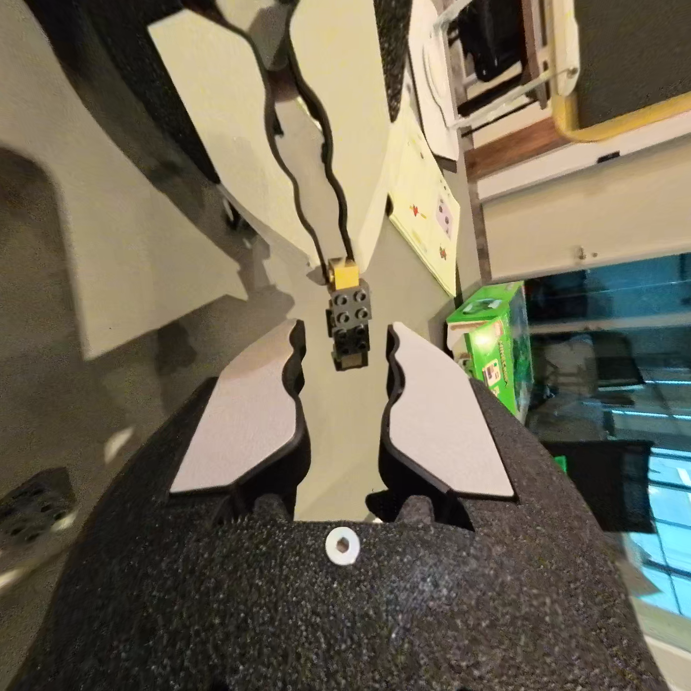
Question: Taking 8 cm as the threshold, is the spot at column 68, row 124 beyond it from the camera?
Answer: Yes

Question: Taking 30 cm as the threshold, is the yellow brick located at column 346, row 276 beyond it from the camera?
Answer: No

Question: Taking 7 cm as the threshold, is the pale tabletop located at column 149, row 261 beyond it from the camera?
Answer: Yes

Question: Taking 20 cm as the threshold, is the spot at column 50, row 487 beyond it from the camera?
Answer: No

Question: Taking 10 cm as the threshold, is the spot at column 481, row 497 beyond it from the camera?
Answer: No

Question: Taking 780 cm as the threshold, is the spot at column 590, row 430 beyond it from the camera?
Answer: No

